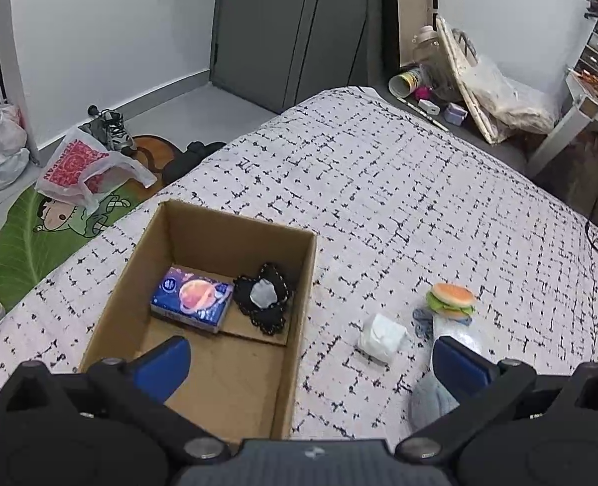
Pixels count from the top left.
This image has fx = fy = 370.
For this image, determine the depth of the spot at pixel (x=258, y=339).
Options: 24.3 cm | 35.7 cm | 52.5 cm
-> 35.7 cm
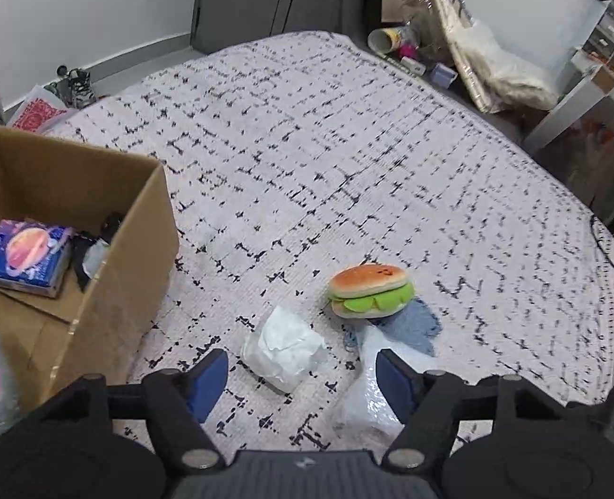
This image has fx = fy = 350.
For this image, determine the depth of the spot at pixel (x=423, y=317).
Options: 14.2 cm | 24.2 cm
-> 24.2 cm
